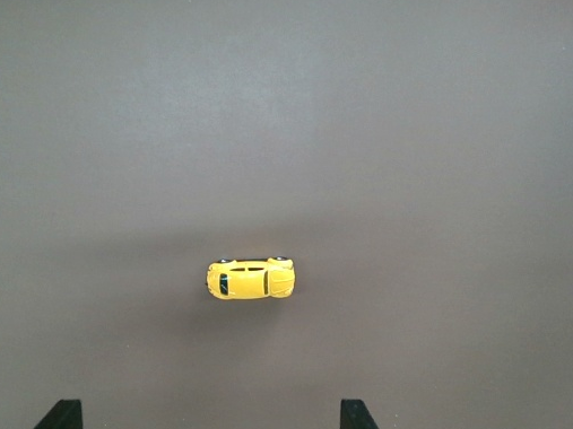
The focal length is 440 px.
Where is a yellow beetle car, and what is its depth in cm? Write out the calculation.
Position in the image: (250, 279)
Endpoints: (206, 281), (295, 277)
Span in pixels = √((295 − 206)² + (281 − 277)²) = 89 px
Actual span ≈ 10.7 cm
Distance from the camera = focal length × actual span ÷ span in pixels = 440 × 10.7 ÷ 89 = 52.9 cm
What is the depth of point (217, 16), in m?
0.488
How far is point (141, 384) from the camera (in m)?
0.567
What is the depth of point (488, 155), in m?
0.530
